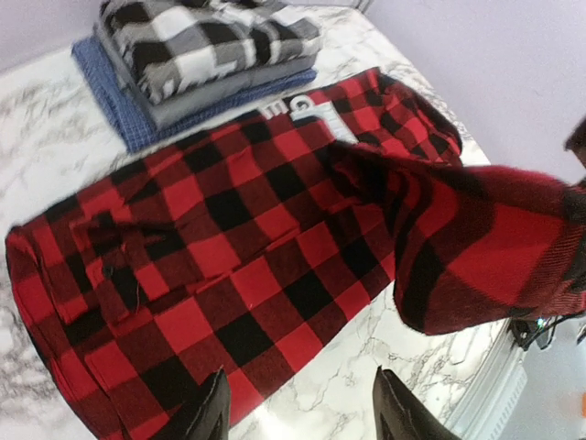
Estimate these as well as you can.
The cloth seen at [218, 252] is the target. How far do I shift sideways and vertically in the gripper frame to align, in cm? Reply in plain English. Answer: You'd move 7.6 cm to the left and 5.2 cm down.
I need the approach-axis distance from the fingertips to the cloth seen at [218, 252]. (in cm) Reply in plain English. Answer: 18.2 cm forward.
